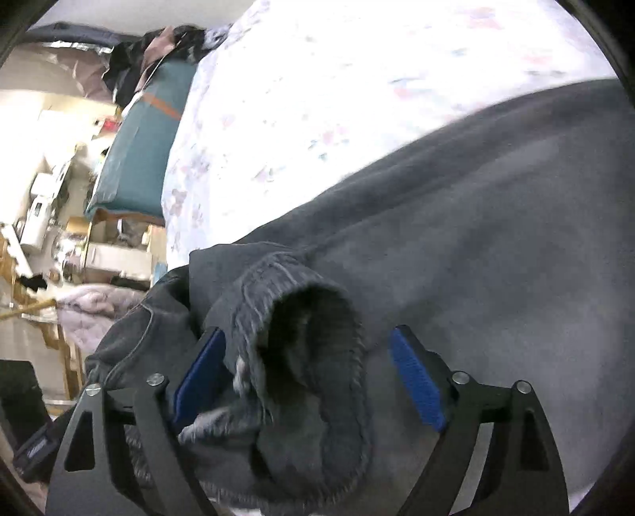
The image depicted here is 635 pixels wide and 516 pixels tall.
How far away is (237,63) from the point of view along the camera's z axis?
45.1 cm

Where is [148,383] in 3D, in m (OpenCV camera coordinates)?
(-0.054, 0.040, 0.062)

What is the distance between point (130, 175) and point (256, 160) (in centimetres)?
41.3

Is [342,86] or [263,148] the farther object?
[263,148]

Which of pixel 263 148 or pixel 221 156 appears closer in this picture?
pixel 263 148

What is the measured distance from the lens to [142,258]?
2.189 meters

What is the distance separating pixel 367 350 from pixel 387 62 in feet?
0.869

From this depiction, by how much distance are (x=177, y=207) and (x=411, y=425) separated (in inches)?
21.41

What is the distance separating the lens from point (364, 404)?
146mm

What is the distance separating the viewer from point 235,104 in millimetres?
377

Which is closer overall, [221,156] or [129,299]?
[221,156]

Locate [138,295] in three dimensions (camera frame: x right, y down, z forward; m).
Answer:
(-1.170, 0.216, 1.383)

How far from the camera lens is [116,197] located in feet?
1.386

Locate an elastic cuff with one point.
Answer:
[310, 357]

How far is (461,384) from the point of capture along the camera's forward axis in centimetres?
6.3

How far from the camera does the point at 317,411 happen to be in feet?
0.482

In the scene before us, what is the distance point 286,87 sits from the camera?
0.925 feet

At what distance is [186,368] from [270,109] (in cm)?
34.6
